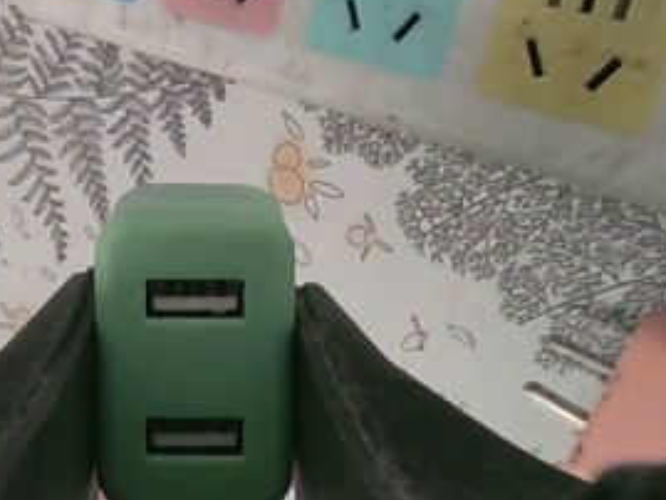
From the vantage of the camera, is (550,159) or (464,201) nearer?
(550,159)

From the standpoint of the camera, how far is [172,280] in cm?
12.1

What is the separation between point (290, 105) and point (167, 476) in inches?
7.45

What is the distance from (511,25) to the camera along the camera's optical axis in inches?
7.75

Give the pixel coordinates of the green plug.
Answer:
(196, 394)

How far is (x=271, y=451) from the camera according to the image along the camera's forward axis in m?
0.084

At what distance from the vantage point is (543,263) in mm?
229

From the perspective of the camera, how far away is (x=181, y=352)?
110 millimetres

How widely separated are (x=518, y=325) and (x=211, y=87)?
0.342ft

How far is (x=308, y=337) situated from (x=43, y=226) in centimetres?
20.6

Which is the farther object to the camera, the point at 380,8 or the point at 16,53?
the point at 16,53

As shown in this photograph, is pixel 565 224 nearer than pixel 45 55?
Yes

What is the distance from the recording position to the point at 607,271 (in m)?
0.223

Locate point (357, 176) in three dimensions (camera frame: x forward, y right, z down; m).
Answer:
(0.249, 0.006, -0.019)

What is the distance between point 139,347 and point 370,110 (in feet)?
0.374

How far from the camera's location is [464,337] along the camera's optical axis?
24.0 centimetres

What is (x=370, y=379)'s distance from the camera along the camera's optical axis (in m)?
0.105

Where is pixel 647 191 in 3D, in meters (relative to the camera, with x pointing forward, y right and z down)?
(0.188, 0.057, -0.011)
